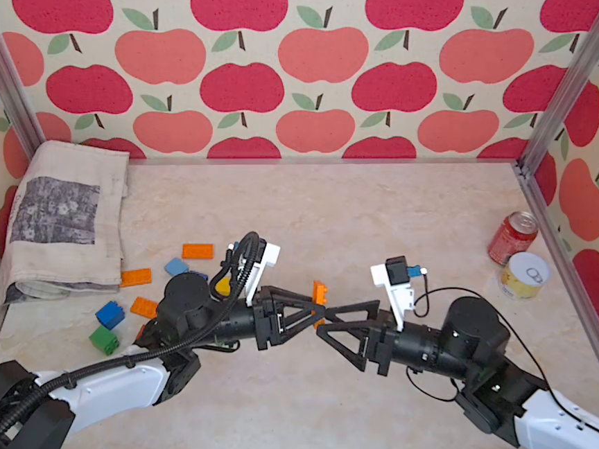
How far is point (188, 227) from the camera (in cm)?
112.8
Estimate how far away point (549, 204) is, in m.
1.20
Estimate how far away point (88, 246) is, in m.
1.03
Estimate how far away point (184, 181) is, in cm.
121.4
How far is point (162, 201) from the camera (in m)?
1.17
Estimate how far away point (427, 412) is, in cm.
85.8
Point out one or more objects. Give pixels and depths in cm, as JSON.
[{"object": "yellow tin can", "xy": [524, 274], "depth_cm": 96.1}, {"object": "folded beige towel", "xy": [62, 237], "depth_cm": 101.9}, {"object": "dark blue lego brick", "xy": [109, 314], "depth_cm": 95.2}, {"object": "red soda can", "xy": [514, 235], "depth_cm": 96.8}]
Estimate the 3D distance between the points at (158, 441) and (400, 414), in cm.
40.6
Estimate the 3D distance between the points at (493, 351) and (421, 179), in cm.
69.2
